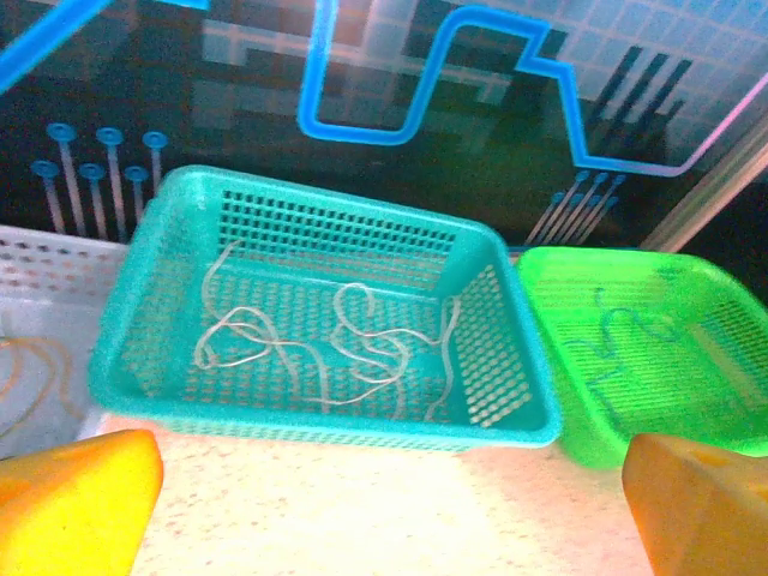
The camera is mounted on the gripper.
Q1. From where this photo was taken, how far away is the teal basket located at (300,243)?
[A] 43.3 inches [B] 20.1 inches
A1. [B] 20.1 inches

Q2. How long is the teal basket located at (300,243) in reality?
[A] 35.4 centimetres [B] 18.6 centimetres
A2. [A] 35.4 centimetres

